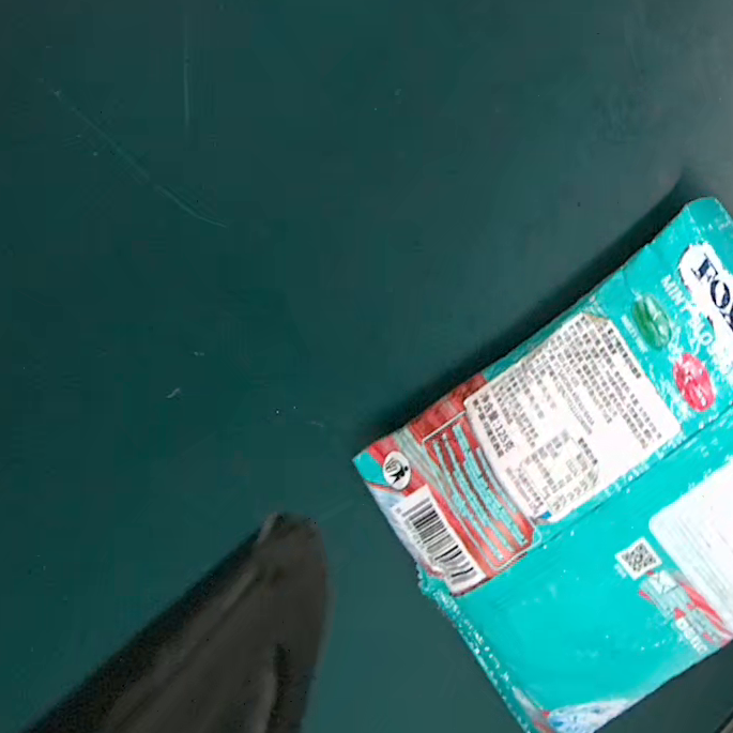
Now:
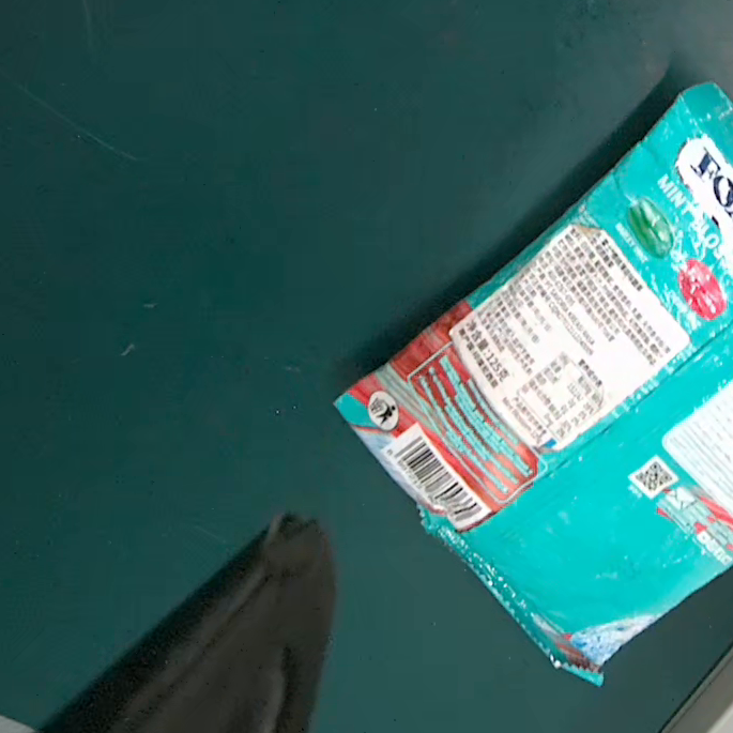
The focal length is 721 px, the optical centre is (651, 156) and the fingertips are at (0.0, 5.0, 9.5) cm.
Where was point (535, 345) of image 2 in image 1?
[540, 420]
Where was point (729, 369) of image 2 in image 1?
[714, 460]
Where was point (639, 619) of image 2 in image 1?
[615, 702]
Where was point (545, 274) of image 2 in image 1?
[554, 356]
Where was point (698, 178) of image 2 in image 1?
[697, 280]
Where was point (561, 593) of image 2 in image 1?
[543, 667]
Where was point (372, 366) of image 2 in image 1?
[391, 428]
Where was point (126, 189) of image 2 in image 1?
[195, 248]
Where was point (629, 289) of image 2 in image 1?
[629, 376]
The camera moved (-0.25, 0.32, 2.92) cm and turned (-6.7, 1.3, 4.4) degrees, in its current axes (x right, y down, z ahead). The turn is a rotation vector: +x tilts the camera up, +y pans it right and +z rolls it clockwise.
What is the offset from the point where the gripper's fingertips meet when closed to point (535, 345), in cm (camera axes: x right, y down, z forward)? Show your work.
Same point in image 1: (540, 420)
Lens distortion: small
With the camera's turn undone = (540, 420) rotated by (6.7, -1.3, -4.4) degrees = (544, 337)
Disparity in x = 544 - 535 = 9 px, too small to triangulate
Depth ~ 21.7 cm
Right of the camera ~ -3.5 cm
Down from the camera ~ 5.3 cm
From the fingertips = (right, down, depth) - fingertips = (-3.5, 5.3, 21.7) - (0.0, 5.0, 9.5) = (-3.5, 0.3, 12.2) cm
If I closed now, would that point be between the fingertips? no
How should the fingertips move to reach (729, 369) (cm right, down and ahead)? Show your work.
Same point in image 1: (714, 460)
Lens distortion: small, but non-square pixels can throw off triangulation
Depth ~ 22.1 cm
Right of the camera ~ 2.4 cm
Down from the camera ~ 6.1 cm
From the fingertips = (right, down, depth) - fingertips = (2.4, 6.1, 22.1) - (0.0, 5.0, 9.5) = (2.4, 1.1, 12.6) cm
If I closed now, would that point be between the fingertips? no
